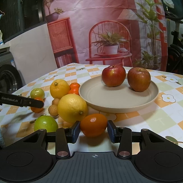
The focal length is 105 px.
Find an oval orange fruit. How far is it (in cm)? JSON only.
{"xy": [93, 125], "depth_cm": 13.0}
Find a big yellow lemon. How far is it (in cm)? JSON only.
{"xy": [72, 108], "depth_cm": 17.7}
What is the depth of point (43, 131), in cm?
8.3
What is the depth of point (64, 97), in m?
0.193
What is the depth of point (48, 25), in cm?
71.6
